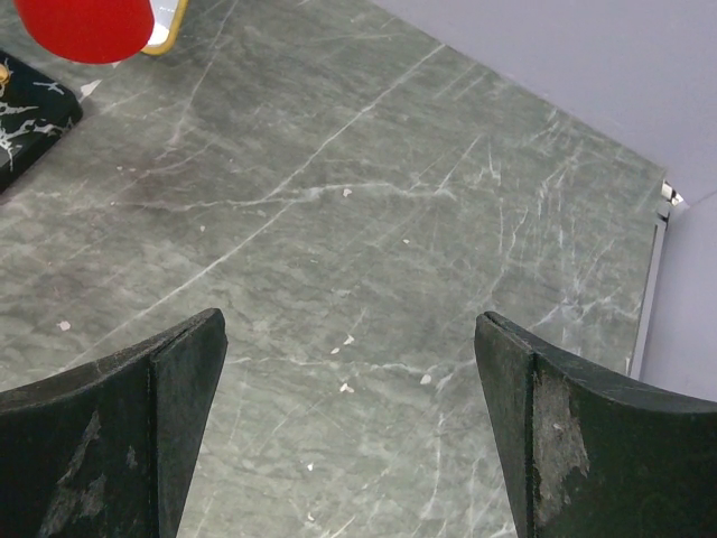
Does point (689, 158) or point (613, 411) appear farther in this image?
point (689, 158)

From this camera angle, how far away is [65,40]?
0.28 metres

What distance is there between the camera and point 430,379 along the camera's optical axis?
39.6 cm

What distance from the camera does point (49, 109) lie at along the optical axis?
377mm

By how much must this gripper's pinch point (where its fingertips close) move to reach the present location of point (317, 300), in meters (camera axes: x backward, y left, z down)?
(-0.246, 0.041, 0.015)

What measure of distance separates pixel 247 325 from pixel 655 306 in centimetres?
44.9

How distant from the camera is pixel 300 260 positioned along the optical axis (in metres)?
0.40

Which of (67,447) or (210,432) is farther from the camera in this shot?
(210,432)

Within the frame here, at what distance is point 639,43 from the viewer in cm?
44.5

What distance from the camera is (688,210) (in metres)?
0.56

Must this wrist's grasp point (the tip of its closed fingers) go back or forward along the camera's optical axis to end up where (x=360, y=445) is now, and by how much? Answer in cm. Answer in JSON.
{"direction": "forward", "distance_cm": 21.4}

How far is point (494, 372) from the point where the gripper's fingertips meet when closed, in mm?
48

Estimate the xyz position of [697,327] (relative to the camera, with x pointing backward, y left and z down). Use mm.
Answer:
(-452, -343, 64)

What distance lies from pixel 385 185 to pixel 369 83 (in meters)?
0.13

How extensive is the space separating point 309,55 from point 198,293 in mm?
291

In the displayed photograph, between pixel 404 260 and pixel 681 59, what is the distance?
345 millimetres

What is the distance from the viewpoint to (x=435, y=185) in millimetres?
467

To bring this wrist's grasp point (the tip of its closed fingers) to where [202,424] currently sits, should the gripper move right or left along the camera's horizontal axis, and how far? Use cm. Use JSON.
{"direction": "left", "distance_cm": 4.4}

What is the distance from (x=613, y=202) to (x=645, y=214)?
4.5 cm

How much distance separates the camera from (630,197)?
528 millimetres

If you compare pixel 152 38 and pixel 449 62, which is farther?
pixel 449 62

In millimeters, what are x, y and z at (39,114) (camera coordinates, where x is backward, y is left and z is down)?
(-373, 280, -129)

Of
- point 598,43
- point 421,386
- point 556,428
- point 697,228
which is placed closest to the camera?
point 556,428

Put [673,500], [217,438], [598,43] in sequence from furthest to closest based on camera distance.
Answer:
[598,43], [217,438], [673,500]

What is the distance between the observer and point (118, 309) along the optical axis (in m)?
0.35

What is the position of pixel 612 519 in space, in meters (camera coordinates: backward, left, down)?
(-0.074, -0.042, 0.043)

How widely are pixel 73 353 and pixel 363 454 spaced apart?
24.2 cm
